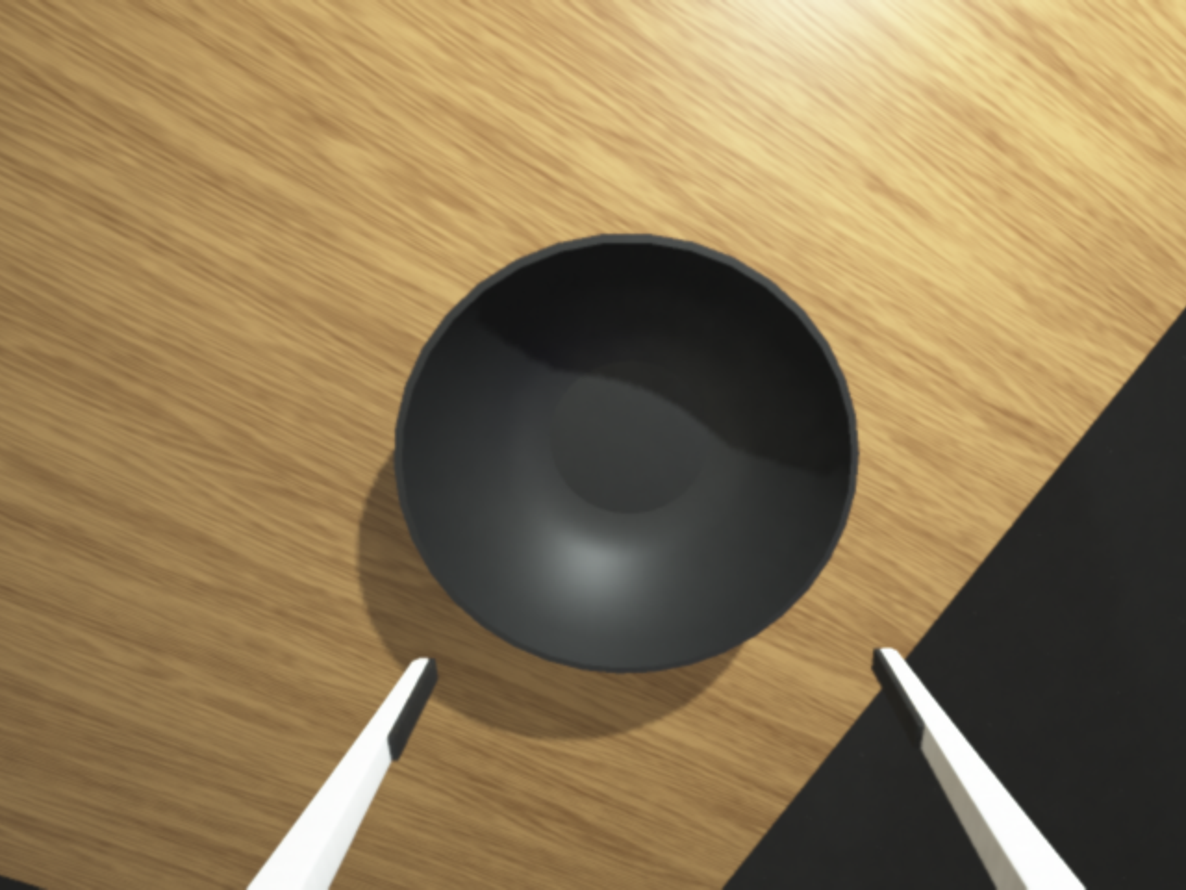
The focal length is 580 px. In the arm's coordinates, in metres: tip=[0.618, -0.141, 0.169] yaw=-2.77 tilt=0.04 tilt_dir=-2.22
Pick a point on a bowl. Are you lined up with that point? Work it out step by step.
Bowl: pixel (627, 453)
Spot straight below the gripper: (638, 437)
Gap right in the image ≈ -0.005 m
Gap up in the image ≈ -0.008 m
Image right, in the arm's axes = (cos(yaw), sin(yaw)) = (cos(-2.77), sin(-2.77)) = (-0.932, -0.363)
Image up, in the arm's axes = (-sin(yaw), cos(yaw)) = (0.363, -0.932)
Move = gap right × image right + gap up × image up = -0.005 × (-0.932, -0.363) + (-0.008) × (0.363, -0.932) = (0.002, 0.009) m
Target = tip + move = (0.618, -0.141) + (0.002, 0.009) = (0.620, -0.132) m
Distance to move = √(0.002² + 0.009²) = 0.009 m
Lined up (within 0.02 m)? 0.009 < 0.02, so yes
